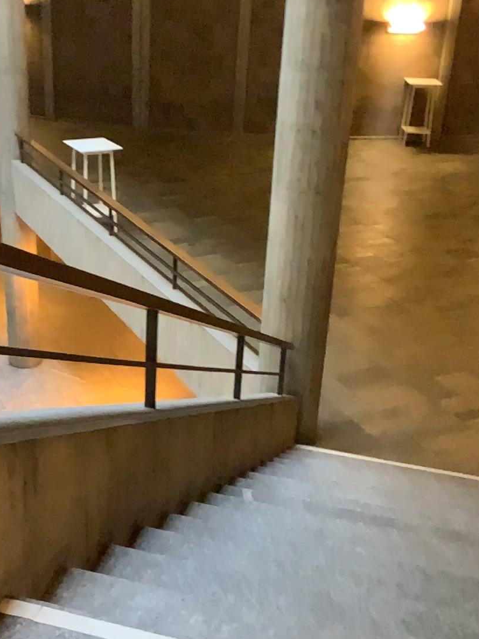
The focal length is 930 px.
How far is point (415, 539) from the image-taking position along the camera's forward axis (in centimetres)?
365

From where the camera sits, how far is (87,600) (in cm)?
229

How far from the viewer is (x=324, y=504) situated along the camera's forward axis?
4.14 meters

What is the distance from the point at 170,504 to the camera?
11.2 feet

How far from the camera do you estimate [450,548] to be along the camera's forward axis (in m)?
3.55

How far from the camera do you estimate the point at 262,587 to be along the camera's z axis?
8.55 ft

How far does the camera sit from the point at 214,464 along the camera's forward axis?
403cm
